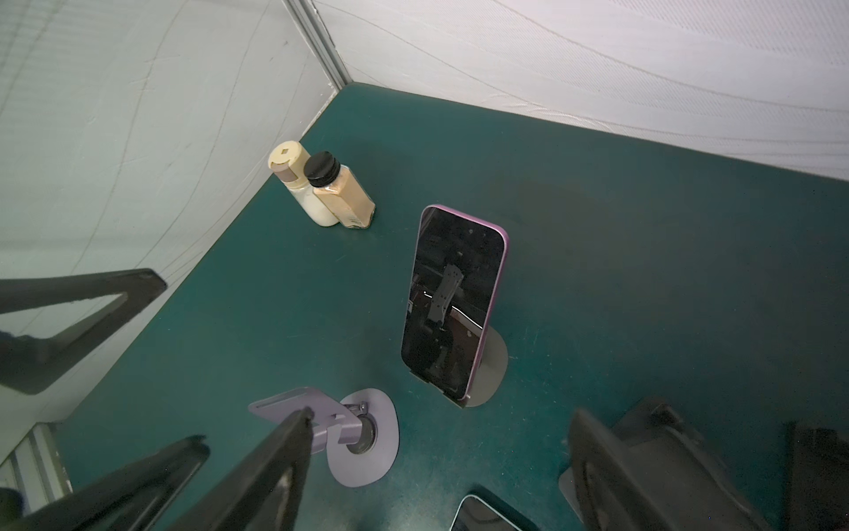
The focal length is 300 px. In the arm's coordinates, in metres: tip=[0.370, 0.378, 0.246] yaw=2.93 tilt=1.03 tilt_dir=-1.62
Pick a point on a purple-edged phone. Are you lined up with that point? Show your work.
Purple-edged phone: pixel (461, 246)
Going straight down, the gripper lands at: (501, 438)
Gap right in the image: about -0.002 m
Gap up in the image: about 0.111 m
Image right, in the arm's axes = (cos(yaw), sin(yaw)) = (cos(2.93), sin(2.93)) = (-0.978, 0.210)
Image up, in the arm's axes = (-sin(yaw), cos(yaw)) = (-0.210, -0.978)
Move = gap right * image right + gap up * image up = -0.002 * (-0.978, 0.210) + 0.111 * (-0.210, -0.978) = (-0.021, -0.109) m
Target = tip + move = (0.370, 0.378) + (-0.021, -0.109) = (0.349, 0.269) m
Length of the move = sqrt((-0.021)^2 + (-0.109)^2) = 0.111 m
Lined up (within 0.02 m)? 0.111 >= 0.02, so no
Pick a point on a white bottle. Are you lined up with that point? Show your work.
White bottle: pixel (287, 159)
Going straight down, the gripper lands at: (501, 438)
Gap right in the image: about -0.220 m
Gap up in the image: about 0.283 m
Image right, in the arm's axes = (cos(yaw), sin(yaw)) = (cos(2.93), sin(2.93)) = (-0.978, 0.210)
Image up, in the arm's axes = (-sin(yaw), cos(yaw)) = (-0.210, -0.978)
Move = gap right * image right + gap up * image up = -0.220 * (-0.978, 0.210) + 0.283 * (-0.210, -0.978) = (0.156, -0.323) m
Target = tip + move = (0.370, 0.378) + (0.156, -0.323) = (0.526, 0.055) m
Length of the move = sqrt(0.156^2 + (-0.323)^2) = 0.359 m
Lined up (within 0.02 m)? 0.359 >= 0.02, so no
